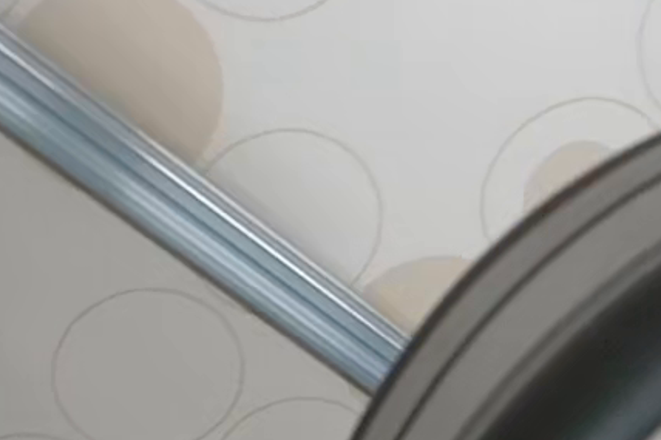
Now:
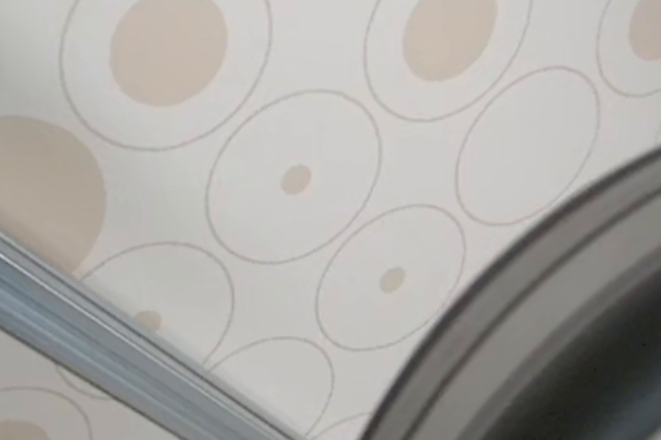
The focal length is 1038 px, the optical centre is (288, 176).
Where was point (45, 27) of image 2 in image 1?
[470, 181]
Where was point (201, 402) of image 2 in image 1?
out of view
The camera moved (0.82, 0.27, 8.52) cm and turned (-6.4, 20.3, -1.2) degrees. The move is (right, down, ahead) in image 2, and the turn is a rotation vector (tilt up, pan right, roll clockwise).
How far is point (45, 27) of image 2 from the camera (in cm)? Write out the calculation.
Same point in image 1: (470, 181)
Lens distortion: small, but non-square pixels can throw off triangulation
Depth ≈ 45.9 cm
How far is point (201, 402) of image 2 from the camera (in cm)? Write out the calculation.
Same point in image 1: out of view, so can't triangulate
Depth ≈ 58.0 cm
